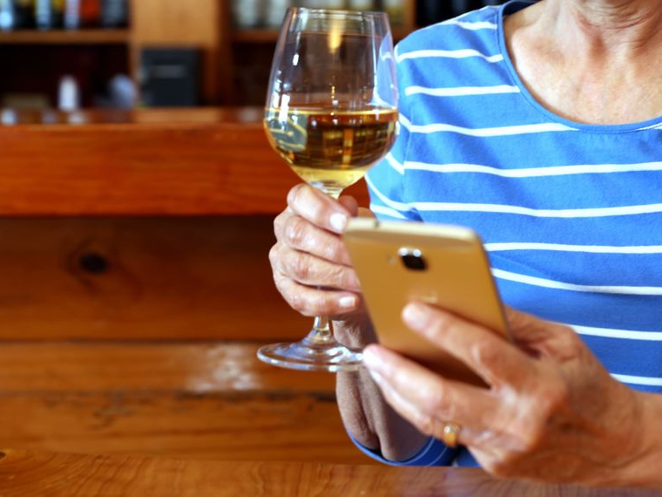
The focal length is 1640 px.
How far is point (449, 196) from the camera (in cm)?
125.2
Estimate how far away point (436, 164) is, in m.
1.26
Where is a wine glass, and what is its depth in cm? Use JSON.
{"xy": [330, 130], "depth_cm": 101.7}
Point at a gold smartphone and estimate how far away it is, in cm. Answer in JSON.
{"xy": [423, 280], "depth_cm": 85.7}
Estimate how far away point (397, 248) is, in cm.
84.8
